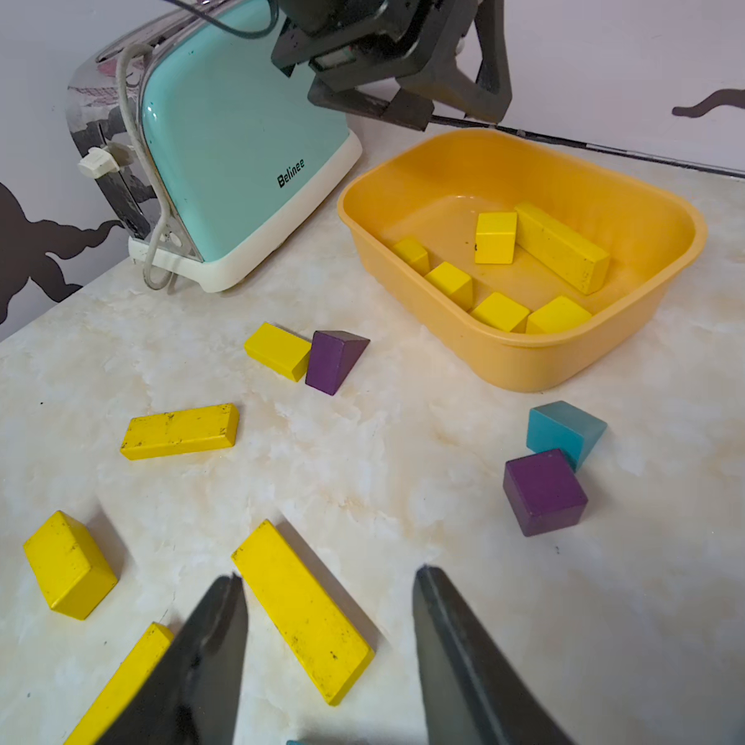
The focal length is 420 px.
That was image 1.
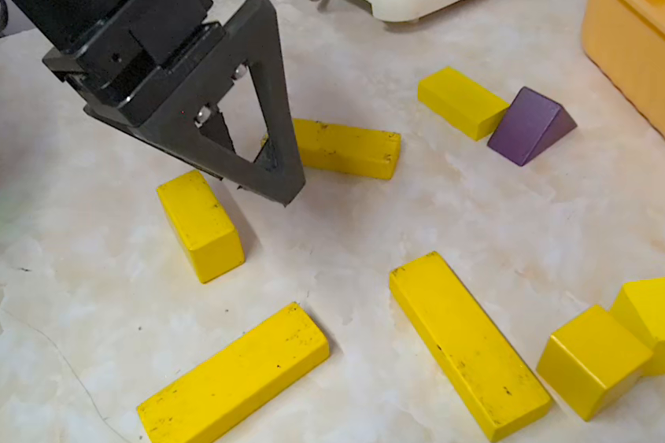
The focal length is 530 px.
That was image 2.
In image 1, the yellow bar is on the left.
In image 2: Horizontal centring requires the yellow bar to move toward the left.
